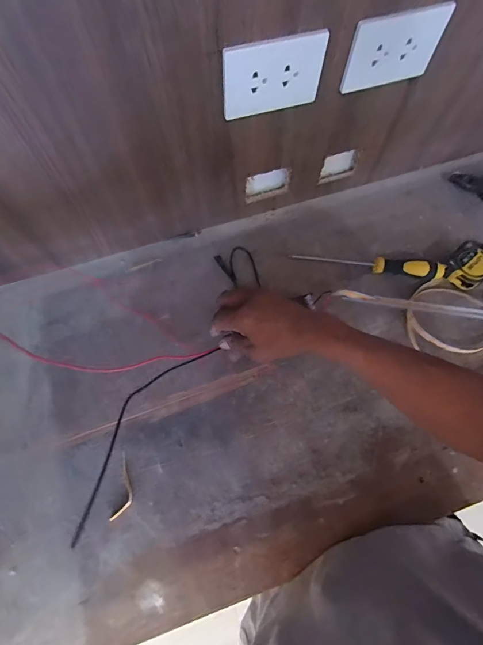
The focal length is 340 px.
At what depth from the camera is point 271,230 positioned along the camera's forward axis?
2.015ft

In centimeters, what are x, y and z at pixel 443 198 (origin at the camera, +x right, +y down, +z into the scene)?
(37.8, -23.2, 64.1)

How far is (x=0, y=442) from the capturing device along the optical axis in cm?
49.1

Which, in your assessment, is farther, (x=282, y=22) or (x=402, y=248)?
(x=402, y=248)

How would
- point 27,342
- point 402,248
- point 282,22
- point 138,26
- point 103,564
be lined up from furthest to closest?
point 402,248
point 27,342
point 103,564
point 282,22
point 138,26

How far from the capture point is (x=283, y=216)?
0.626 meters

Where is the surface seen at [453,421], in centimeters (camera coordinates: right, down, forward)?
(22.2, 10.3, 35.8)

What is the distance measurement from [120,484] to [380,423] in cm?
38.0

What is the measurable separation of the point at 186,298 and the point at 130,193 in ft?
0.573

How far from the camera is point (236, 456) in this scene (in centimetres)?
48.3

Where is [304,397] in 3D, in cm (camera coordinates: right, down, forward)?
(9.4, 11.1, 51.1)

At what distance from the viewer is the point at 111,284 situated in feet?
1.893

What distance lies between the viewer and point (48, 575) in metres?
0.436

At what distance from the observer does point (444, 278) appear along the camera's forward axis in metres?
0.577

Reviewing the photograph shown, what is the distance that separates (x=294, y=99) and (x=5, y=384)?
0.576m

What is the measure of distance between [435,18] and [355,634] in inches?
25.00

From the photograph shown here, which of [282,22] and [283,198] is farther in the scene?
[283,198]

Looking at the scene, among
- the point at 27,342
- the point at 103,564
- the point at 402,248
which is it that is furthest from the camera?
the point at 402,248

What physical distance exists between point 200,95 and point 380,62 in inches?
9.02

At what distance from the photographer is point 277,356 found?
0.402 meters

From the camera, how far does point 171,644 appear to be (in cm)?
126.3

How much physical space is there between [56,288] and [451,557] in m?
0.620

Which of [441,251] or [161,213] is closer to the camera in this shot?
[161,213]
